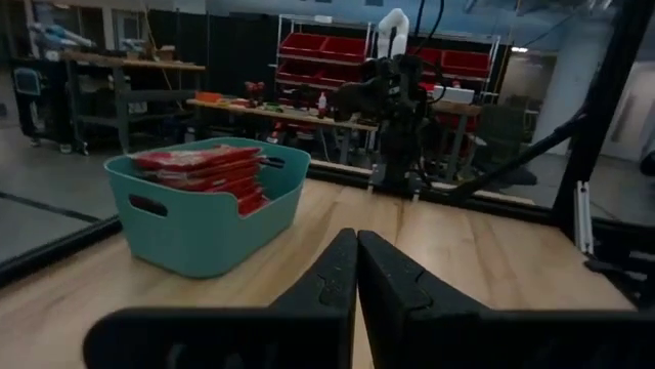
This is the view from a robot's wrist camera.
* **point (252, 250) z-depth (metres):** 0.45
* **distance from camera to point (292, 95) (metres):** 3.44
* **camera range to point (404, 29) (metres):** 2.52
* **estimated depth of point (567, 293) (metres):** 0.46
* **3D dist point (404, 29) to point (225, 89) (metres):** 2.80
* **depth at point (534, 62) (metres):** 4.14
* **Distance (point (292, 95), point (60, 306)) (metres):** 3.31
